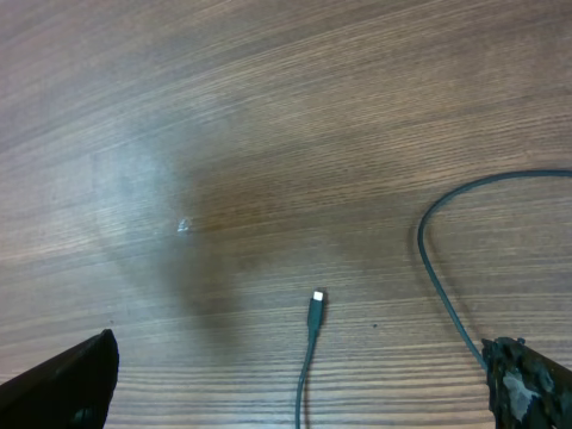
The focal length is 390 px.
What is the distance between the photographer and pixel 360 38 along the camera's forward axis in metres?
0.329

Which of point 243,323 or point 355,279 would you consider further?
point 243,323

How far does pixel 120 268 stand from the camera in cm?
39.8

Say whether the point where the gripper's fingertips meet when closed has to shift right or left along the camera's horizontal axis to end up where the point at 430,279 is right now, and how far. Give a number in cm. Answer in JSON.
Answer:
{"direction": "right", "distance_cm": 10.6}

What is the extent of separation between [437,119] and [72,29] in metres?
0.426

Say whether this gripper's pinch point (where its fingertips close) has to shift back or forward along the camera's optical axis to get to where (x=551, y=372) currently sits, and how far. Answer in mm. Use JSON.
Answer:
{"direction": "back", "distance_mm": 24}

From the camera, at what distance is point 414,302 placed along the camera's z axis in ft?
0.960

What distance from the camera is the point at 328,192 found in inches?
12.84

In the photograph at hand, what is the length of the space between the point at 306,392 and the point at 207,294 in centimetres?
12.2

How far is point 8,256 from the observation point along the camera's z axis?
45.8 cm

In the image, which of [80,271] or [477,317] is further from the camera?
[80,271]

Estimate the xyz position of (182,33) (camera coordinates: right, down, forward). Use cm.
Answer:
(-10.5, -18.5, 39.8)

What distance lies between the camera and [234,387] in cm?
34.1

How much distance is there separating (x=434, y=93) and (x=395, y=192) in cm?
8.5

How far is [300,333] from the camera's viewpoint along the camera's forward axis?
1.060 feet

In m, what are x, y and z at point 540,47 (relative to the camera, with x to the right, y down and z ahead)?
(0.190, -0.125, 0.277)

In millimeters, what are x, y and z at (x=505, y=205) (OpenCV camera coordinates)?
(162, -7, 276)

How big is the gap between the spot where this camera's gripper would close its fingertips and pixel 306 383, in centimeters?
24.6

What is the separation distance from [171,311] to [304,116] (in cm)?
22.0

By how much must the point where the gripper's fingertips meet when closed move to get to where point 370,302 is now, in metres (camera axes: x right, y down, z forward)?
(0.063, 0.035, 0.210)

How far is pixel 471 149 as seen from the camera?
288 millimetres

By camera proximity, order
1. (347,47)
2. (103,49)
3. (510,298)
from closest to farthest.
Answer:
(510,298) < (347,47) < (103,49)

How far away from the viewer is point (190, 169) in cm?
37.9

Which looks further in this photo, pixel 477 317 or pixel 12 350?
pixel 12 350

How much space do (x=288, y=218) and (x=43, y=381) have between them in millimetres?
271

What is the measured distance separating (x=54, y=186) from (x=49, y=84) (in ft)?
0.410

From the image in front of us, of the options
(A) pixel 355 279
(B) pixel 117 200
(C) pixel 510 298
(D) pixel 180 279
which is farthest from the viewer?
(B) pixel 117 200
